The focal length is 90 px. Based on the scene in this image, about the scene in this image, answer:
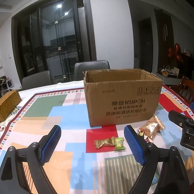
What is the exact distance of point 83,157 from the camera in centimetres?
19.8

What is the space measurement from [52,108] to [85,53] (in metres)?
1.21

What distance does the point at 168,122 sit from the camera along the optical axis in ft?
0.87

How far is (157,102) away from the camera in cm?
25.1

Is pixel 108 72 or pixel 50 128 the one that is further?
pixel 108 72

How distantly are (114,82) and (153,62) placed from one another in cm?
281.3

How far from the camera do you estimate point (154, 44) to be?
1938mm

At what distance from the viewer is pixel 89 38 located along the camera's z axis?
1.15m

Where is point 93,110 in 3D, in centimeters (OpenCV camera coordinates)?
(-1.0, 3.7, 25.2)

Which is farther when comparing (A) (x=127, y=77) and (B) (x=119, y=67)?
(B) (x=119, y=67)

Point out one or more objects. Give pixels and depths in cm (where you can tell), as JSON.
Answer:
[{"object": "tablecloth", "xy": [57, 113], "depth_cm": 36.7}, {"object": "open cardboard box", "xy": [122, 97], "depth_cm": 23.6}, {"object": "green candy", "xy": [119, 143], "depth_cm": 21.8}, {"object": "beige-gold packet", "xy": [152, 128], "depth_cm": 22.5}, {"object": "woven basket box", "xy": [4, 107]}, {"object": "gold-wrapped candy", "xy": [103, 143], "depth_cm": 22.6}]

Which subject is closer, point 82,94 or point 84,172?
point 84,172

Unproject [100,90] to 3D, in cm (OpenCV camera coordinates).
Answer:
(0.8, -1.6, 22.4)

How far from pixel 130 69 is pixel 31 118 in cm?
48.7

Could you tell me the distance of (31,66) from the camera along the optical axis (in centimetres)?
158.0

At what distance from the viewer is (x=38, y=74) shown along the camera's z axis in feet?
2.44

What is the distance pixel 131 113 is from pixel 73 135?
0.636 ft

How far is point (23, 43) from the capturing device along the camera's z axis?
4.022ft
